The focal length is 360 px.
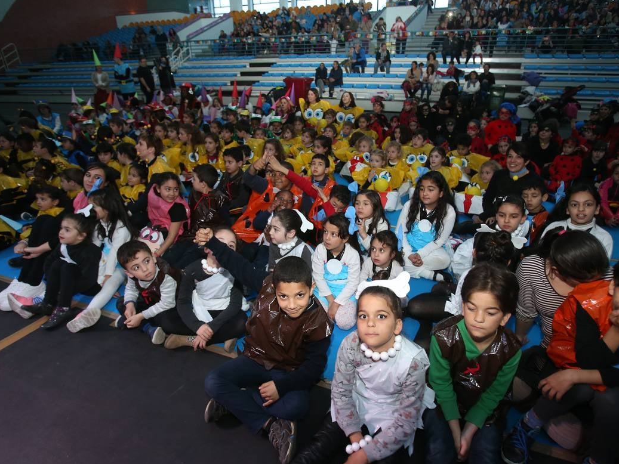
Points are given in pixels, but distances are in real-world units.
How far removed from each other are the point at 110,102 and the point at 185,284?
863cm

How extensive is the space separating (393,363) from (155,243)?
2532 millimetres

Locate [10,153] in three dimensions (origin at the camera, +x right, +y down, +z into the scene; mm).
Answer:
(-4203, -1107, 5225)

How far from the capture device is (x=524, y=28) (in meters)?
11.3

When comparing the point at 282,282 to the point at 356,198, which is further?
the point at 356,198

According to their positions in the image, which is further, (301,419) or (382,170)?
(382,170)

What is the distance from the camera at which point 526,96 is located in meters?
9.14

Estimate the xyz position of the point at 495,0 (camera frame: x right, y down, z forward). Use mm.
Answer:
(7630, -9491, 14478)

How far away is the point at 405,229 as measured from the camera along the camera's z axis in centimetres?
323

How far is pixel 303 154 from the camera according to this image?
5.39 metres

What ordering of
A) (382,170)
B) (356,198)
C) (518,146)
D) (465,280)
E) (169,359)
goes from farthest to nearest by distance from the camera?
(382,170) > (518,146) > (356,198) > (169,359) > (465,280)

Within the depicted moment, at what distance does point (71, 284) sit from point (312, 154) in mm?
3506

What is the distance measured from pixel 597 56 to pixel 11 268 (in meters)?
14.6

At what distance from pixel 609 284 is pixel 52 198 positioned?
13.9 feet

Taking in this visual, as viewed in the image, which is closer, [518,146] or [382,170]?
[518,146]

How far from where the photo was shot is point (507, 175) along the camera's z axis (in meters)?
3.88

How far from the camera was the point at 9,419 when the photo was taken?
2.09m

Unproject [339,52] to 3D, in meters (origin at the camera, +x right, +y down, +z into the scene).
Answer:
(1.24, -7.42, 14.81)

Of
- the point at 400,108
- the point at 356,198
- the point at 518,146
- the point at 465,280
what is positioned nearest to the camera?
the point at 465,280

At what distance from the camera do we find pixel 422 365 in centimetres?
159

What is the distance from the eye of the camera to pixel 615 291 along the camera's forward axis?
1.47m

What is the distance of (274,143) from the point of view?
12.5ft

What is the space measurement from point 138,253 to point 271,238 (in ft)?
2.91
